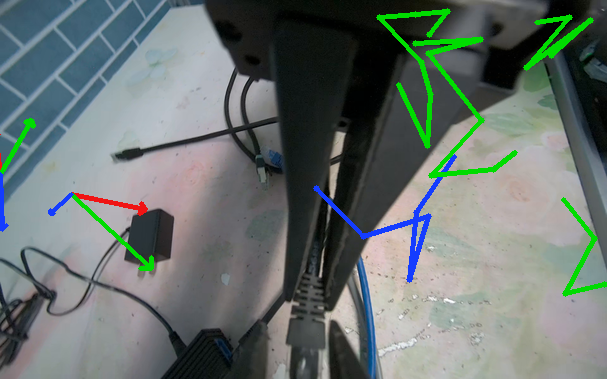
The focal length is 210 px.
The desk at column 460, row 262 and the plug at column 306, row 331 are 7.1 in apart.
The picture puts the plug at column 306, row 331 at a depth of 2.8 in.
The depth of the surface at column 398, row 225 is 8.1 in.
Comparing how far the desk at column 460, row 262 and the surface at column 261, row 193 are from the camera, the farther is the surface at column 261, row 193.
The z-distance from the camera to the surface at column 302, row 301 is 2.9 in.
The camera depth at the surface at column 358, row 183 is 2.4 in.
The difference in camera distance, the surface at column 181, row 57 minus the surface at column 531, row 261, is 9.8 in.
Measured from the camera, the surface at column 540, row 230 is 7.2 in away.
